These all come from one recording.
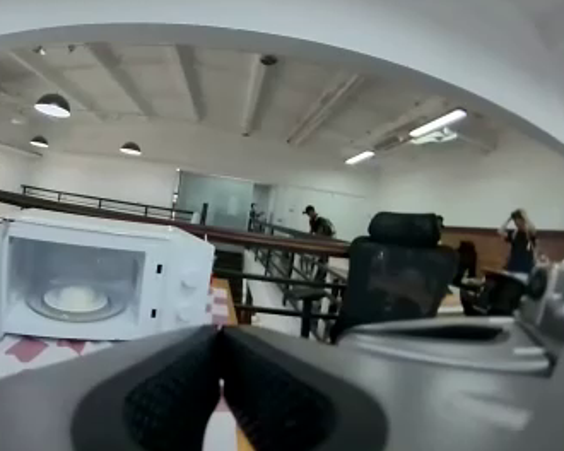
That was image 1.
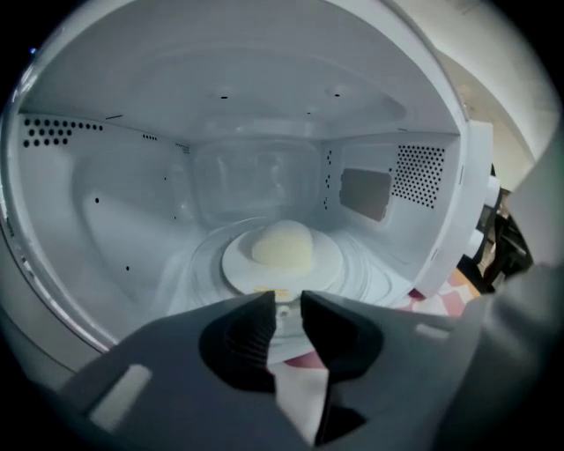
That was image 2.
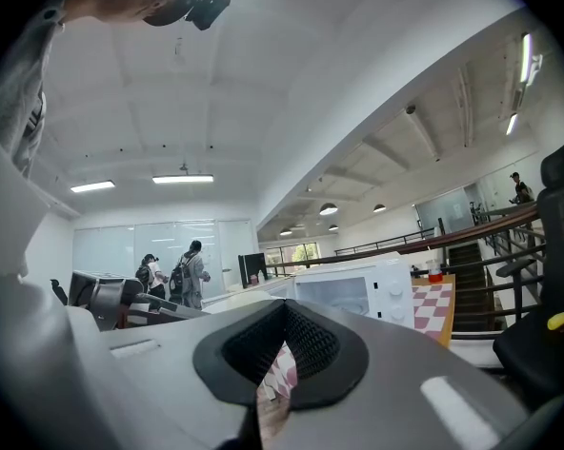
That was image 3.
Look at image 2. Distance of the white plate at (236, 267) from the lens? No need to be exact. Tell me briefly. It's 166 mm away.
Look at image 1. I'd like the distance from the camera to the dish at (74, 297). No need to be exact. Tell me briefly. Maybe 488 mm.
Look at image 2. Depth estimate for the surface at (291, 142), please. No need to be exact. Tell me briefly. Maybe 255 mm.
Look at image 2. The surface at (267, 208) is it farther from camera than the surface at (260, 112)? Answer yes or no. yes
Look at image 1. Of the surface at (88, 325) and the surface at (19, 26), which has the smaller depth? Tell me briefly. The surface at (88, 325), by the look of it.
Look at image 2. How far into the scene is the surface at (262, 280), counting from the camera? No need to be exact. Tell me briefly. The surface at (262, 280) sits about 148 mm away.
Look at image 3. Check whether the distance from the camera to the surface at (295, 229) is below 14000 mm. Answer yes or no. yes
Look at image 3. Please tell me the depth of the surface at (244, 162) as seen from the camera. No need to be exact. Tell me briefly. Roughly 3362 mm.
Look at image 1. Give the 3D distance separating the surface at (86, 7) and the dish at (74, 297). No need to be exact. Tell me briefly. Approximately 1893 mm.
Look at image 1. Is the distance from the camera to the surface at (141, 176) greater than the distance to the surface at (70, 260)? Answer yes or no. yes
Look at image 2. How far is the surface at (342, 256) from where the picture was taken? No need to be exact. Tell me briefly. I'd estimate 181 mm.
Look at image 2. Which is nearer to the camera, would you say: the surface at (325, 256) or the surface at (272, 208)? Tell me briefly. The nearer one is the surface at (325, 256).
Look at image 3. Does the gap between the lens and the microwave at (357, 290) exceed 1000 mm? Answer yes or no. no
